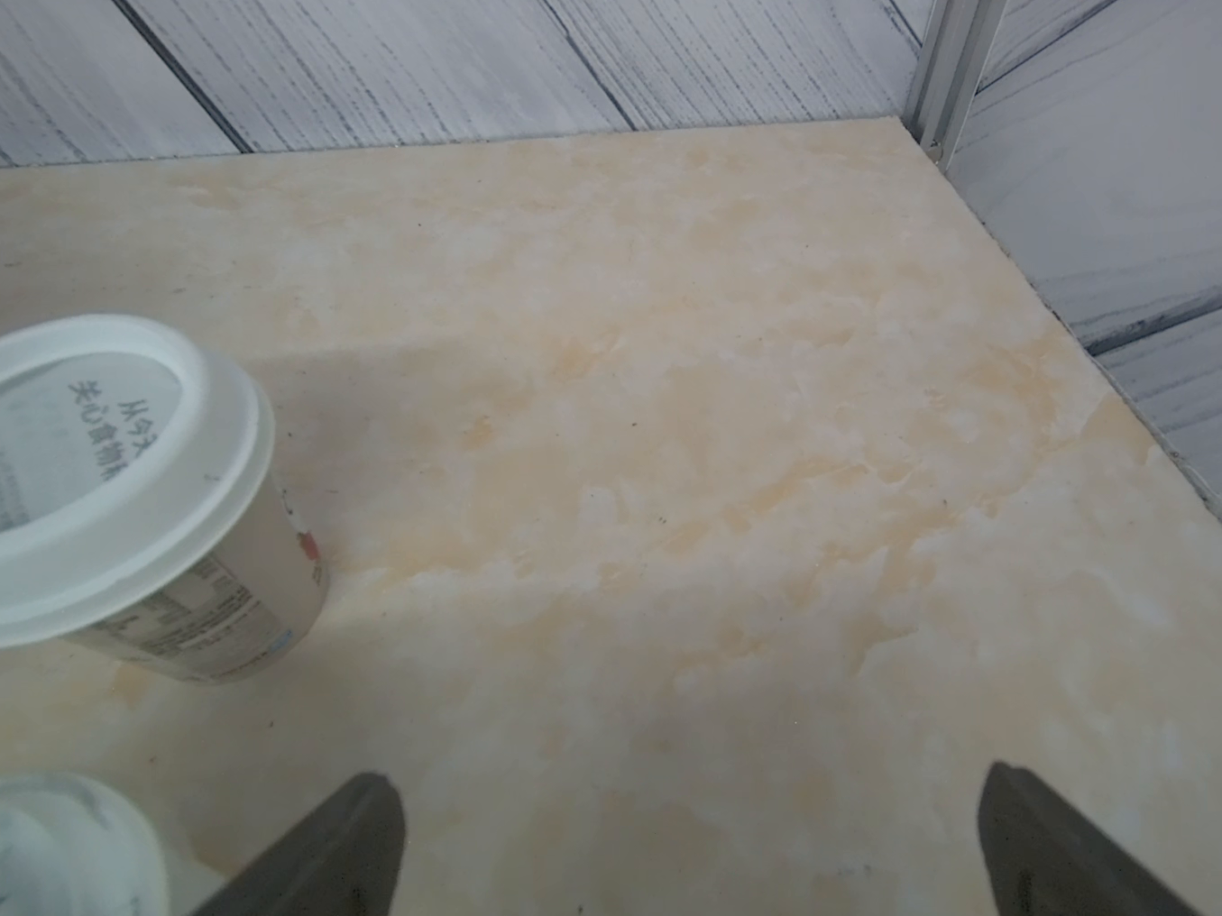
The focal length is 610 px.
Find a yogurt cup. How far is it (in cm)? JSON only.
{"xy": [89, 507], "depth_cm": 11.7}
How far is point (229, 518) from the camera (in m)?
0.133
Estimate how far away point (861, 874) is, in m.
0.152
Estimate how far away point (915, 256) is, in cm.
30.9
